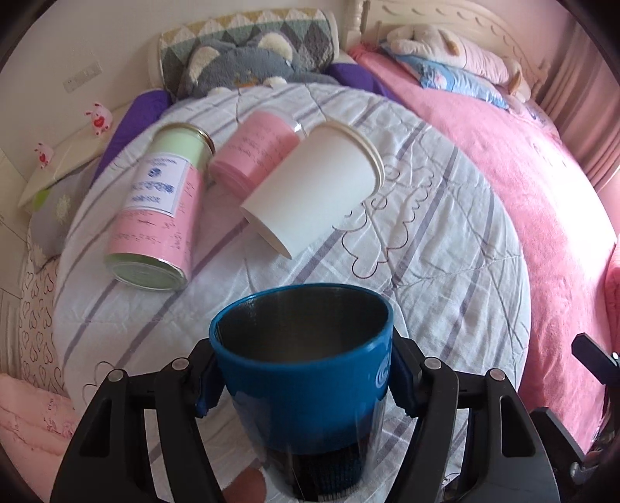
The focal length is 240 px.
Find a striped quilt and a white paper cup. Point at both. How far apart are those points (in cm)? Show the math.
Striped quilt: pixel (436, 243), depth ≈ 19.1 cm
White paper cup: pixel (334, 168), depth ≈ 15.1 cm
Gap in the image plane ≈ 10.9 cm
Depth gap = 19.1 - 15.1 = 4.0 cm
Straight-line distance = √(gap in the image plane² + depth gap²) = √(10.9² + 4.0²) = 11.6 cm
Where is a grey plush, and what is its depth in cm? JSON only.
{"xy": [246, 65], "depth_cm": 57.7}
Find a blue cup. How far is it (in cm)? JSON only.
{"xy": [315, 449], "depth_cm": 6.9}
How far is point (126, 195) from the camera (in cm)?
13.3
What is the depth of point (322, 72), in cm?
72.3
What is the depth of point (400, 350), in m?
0.085
